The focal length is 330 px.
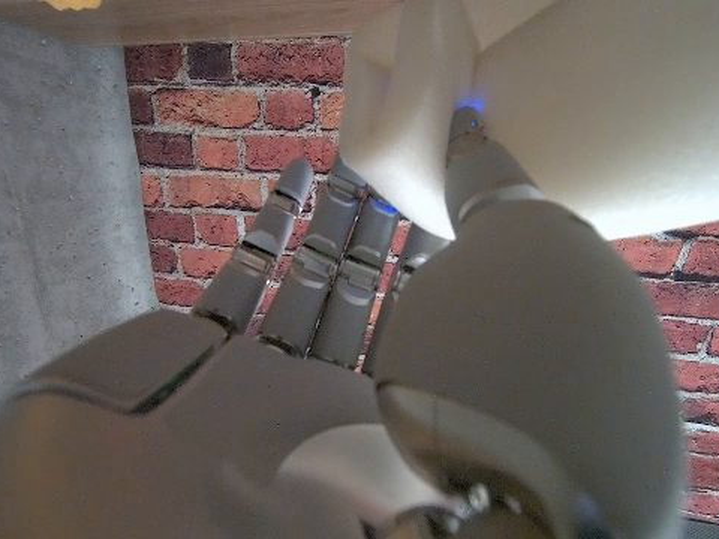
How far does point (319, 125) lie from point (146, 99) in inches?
13.08

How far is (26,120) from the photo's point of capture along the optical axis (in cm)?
54.5

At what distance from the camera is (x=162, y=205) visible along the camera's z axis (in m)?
0.675

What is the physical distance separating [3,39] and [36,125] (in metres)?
0.110

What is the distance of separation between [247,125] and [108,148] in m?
0.325

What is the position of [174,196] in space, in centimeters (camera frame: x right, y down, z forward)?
(-36.9, -13.3, 66.7)

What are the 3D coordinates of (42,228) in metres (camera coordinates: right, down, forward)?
(-0.546, -0.065, 0.574)

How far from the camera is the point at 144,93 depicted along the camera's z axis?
626 mm

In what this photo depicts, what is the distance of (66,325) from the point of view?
0.619m

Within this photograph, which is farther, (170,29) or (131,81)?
(131,81)

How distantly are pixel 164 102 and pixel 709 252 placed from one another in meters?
0.977

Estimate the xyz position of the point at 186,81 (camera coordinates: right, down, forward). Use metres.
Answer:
(-0.312, -0.313, 0.611)

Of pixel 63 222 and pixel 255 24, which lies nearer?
pixel 255 24

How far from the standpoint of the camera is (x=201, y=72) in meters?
0.604

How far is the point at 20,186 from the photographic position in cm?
53.9

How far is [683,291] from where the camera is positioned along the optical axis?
22.63 inches

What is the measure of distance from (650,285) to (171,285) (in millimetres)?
930

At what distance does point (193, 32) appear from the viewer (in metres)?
0.547

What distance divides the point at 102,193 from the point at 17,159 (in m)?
0.151

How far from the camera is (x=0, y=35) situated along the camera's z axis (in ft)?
1.671
